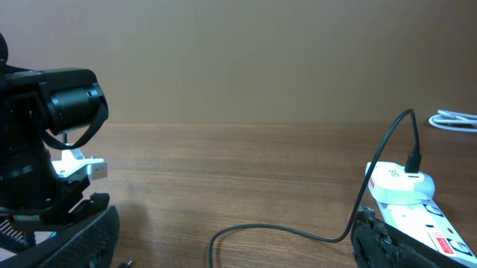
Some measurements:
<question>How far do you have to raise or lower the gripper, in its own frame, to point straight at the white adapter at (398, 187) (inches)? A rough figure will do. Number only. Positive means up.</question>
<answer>-5</answer>
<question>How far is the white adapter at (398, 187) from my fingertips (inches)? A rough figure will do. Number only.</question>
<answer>11</answer>
